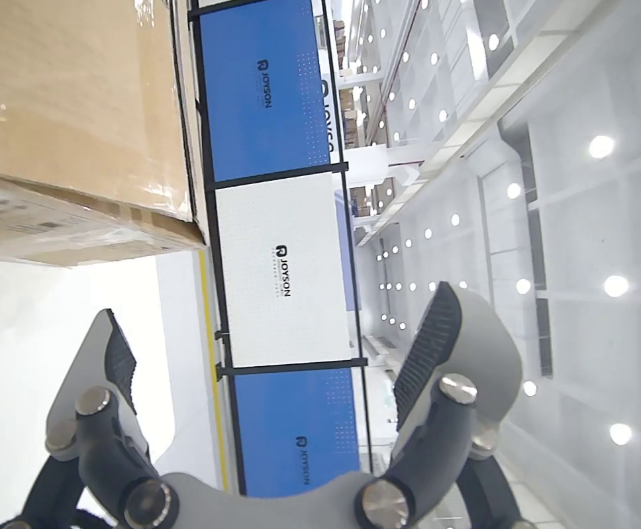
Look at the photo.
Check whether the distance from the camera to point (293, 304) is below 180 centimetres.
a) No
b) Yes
a
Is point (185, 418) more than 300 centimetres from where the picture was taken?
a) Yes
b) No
b
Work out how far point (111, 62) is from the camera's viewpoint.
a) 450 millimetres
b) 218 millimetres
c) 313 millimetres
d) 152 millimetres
d
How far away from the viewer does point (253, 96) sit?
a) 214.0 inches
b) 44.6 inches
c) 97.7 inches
c
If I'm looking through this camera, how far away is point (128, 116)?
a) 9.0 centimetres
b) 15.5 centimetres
b
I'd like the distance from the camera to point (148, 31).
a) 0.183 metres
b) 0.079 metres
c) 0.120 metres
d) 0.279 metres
a
